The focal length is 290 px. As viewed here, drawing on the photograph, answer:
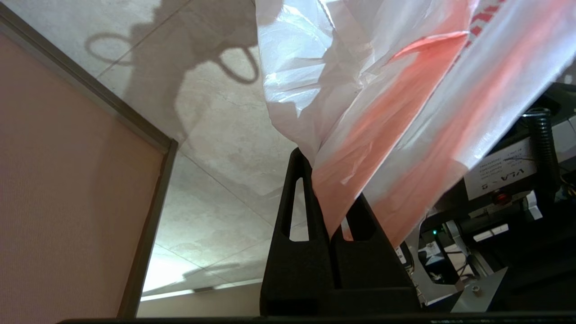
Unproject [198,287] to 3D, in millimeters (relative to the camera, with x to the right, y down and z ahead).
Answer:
(-340, 453, 1103)

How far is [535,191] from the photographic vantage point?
0.50 meters

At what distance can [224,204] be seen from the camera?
2.616ft

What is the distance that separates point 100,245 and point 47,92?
0.706ft

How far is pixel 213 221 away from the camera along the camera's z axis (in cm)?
83.9

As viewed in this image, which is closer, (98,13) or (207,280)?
(98,13)

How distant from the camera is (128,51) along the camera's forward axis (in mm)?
494

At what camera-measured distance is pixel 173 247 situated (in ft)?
3.01

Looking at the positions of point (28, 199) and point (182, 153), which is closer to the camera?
point (28, 199)

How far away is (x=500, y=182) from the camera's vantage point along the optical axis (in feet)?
1.47

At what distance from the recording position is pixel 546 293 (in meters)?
0.32

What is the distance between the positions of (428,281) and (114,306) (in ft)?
2.04

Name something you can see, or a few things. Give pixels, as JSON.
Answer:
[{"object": "orange band", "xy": [359, 149]}]

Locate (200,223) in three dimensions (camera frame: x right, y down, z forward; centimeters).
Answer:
(-25.1, 16.2, 84.2)

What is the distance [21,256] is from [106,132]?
20.9cm

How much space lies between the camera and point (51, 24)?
0.46 m

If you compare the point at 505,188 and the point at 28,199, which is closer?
the point at 28,199

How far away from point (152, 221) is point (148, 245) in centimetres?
3.6
